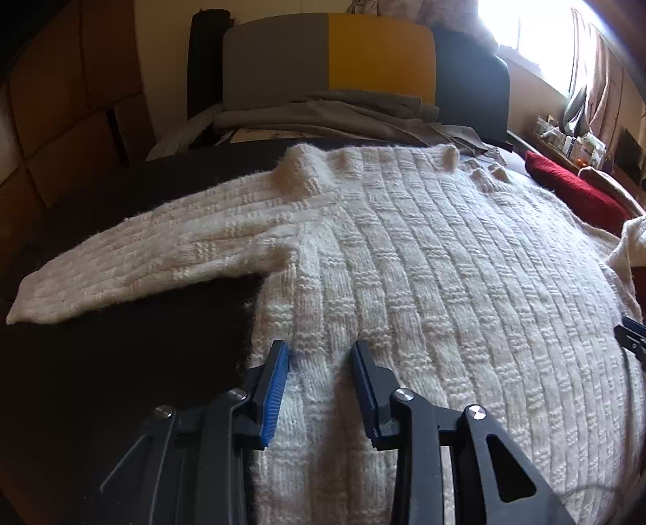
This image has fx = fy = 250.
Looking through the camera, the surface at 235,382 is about 12.2 cm away.
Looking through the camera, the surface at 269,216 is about 17.5 cm away.
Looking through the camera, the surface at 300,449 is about 9.1 cm away.
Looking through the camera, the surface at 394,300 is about 13.2 cm away.
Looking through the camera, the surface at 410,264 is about 14.7 cm away.
